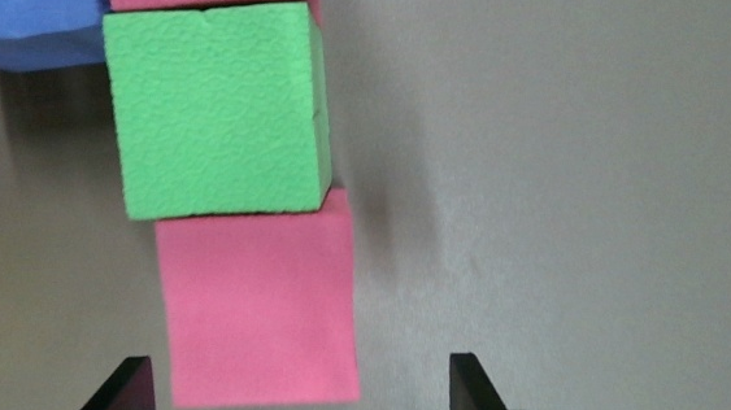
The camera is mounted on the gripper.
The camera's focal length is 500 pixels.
Query: side-to-side offset of the green block at (221, 94) from fingertips
Roughly is fine. Use a full sentence.
Result: The lateral move that lines the hand up with the green block at (221, 94) is 2 cm to the left.
Query: As the gripper's camera sees it, which way, up or down, to aim at the green block at (221, 94)? Use a full sentence.
Result: To line up on the green block at (221, 94), the camera view shows the gripper should go up.
Query: Camera distance of the green block at (221, 94)? Roughly is fine. Use a full sentence.
Result: The z-distance from the camera to the green block at (221, 94) is 14 cm.
